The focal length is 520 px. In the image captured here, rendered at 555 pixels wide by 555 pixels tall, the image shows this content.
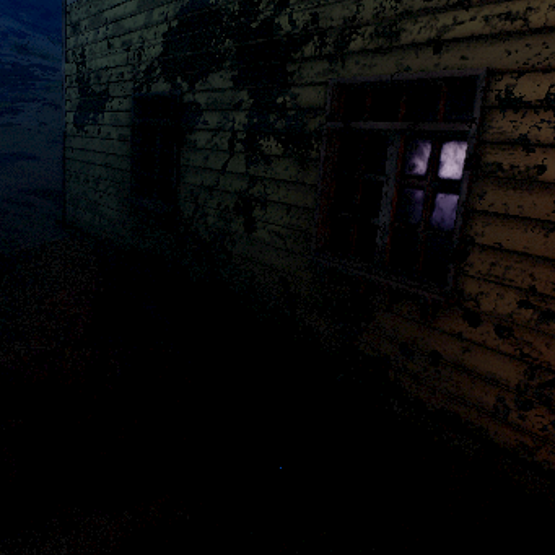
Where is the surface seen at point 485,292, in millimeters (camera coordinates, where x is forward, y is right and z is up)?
(3344, 1342, -84)

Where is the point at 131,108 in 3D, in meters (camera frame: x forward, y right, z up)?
(7.37, -2.09, 2.44)

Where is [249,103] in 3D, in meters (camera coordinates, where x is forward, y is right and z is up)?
(5.14, -0.27, 1.76)

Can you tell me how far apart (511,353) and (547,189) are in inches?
40.0

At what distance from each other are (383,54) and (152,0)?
165 inches

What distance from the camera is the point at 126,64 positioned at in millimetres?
7392

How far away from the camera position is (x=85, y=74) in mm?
8763

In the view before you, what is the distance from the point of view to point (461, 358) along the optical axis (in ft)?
11.5

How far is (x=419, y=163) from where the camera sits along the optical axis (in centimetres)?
1339

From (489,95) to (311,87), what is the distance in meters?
1.70

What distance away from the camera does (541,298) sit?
3.08 metres

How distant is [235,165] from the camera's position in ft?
17.8

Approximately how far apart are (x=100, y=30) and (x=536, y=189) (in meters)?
7.48

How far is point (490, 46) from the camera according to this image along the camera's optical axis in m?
3.17

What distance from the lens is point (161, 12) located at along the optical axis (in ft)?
21.2

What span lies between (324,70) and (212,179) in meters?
1.99

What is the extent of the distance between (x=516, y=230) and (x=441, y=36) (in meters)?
1.39

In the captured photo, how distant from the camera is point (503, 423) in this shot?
10.9ft
